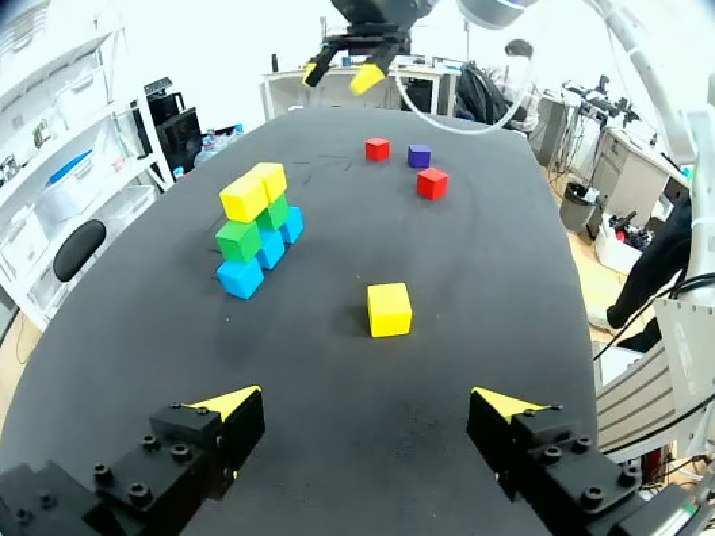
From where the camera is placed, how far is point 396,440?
0.541ft

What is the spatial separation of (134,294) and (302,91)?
3.544 meters

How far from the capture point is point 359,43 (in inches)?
12.23

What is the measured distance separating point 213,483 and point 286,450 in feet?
0.422

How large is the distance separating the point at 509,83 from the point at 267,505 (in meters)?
2.152

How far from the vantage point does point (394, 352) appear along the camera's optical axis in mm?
214

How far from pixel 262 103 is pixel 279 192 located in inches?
118.28

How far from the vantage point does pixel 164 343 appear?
224 millimetres

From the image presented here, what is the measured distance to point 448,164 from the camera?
17.74 inches

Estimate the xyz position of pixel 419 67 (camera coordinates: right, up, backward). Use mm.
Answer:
(531, 1819, -2058)

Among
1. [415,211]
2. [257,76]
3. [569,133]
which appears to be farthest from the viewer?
[257,76]

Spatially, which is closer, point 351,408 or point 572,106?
point 351,408

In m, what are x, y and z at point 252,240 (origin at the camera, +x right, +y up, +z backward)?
(-0.097, 0.026, -0.251)

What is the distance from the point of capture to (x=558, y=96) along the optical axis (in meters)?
1.618

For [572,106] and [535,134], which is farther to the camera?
[535,134]

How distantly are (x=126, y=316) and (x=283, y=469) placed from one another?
0.253 meters

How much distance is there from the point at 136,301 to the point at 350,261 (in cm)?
26.1

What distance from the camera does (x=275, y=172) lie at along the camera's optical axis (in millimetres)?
257

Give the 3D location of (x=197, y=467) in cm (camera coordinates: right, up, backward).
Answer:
(-3.9, -4.7, -4.8)

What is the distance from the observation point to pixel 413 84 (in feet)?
6.731

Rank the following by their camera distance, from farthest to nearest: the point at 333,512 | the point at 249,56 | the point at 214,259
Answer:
the point at 249,56
the point at 214,259
the point at 333,512

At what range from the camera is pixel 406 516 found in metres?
0.126
